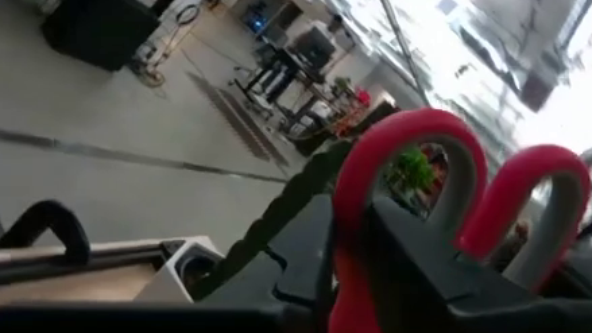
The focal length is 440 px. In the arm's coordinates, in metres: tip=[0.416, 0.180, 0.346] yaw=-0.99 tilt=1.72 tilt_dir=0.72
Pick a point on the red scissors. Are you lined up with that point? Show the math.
Red scissors: pixel (476, 209)
Where the gripper would land if it went straight down: (356, 217)
Error right in the image ≈ 0.023 m
Error up in the image ≈ 0.005 m
Image right, in the arm's axes = (cos(yaw), sin(yaw)) = (cos(-0.99), sin(-0.99)) = (0.549, -0.836)
Image up, in the arm's axes = (-sin(yaw), cos(yaw)) = (0.836, 0.549)
Move = error right * image right + error up * image up = 0.023 * (0.549, -0.836) + 0.005 * (0.836, 0.549) = (0.017, -0.016) m
New position = tip + move = (0.416, 0.180) + (0.017, -0.016) = (0.433, 0.164) m
Length of the move = sqrt(0.017^2 + (-0.016)^2) = 0.023 m
Lined up (within 0.02 m)? 0.023 >= 0.02, so no
